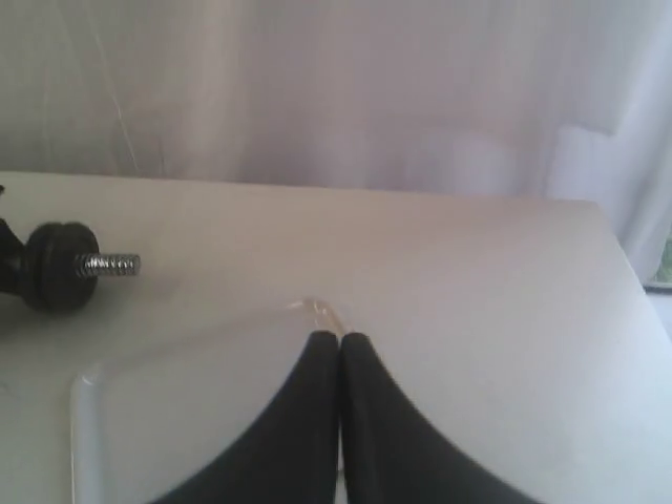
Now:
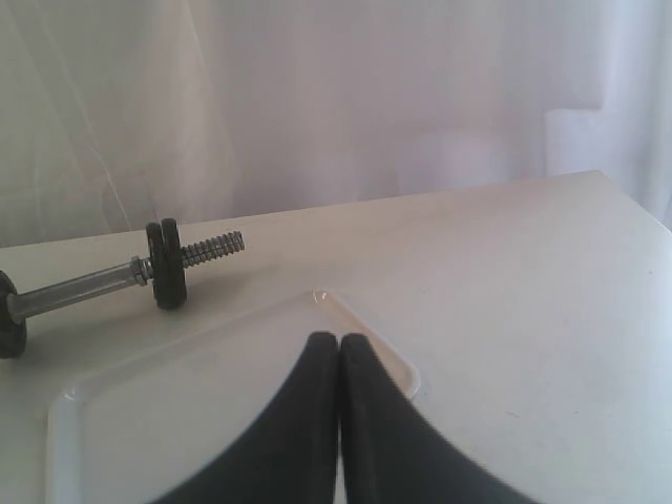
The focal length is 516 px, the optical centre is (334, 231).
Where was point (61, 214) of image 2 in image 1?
[66, 144]
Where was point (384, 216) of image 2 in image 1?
[386, 209]
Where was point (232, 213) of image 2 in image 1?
[238, 171]
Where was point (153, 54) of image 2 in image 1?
[182, 6]
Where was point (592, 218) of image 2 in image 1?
[577, 257]
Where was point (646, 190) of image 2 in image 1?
[633, 218]
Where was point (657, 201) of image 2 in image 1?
[641, 229]
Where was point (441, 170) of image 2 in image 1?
[448, 167]
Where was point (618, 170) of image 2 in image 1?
[613, 195]
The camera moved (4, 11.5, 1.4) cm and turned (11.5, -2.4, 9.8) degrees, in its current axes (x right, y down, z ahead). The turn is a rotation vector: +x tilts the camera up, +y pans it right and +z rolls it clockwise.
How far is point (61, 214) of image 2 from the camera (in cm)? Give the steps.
In image 1: (66, 144)
Lens distortion: small
With the camera's turn undone = (66, 144) rotated by (-11.5, 2.4, -9.8) degrees = (92, 292)
Disparity in y = 292 - 214 = 78 px
Pixels from centre = 292 - 231 = 61 px
Depth = (focal length · move down - pixels from centre · move ahead) / disparity = (516 · 11.5 - 61 · 1.4) / 78 = (5934 - 85.4) / 78 = 5848.6 / 78 = 75.0 cm
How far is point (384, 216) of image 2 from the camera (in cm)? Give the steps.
In image 1: (386, 209)
Lens distortion: small
With the camera's turn undone = (386, 209) rotated by (-11.5, 2.4, -9.8) degrees = (413, 302)
Disparity in y = 302 - 216 = 86 px
Pixels from centre = 302 - 231 = 71 px
Depth = (focal length · move down - pixels from centre · move ahead) / disparity = (516 · 11.5 - 71 · 1.4) / 86 = (5934 - 99.4) / 86 = 5834.6 / 86 = 67.8 cm
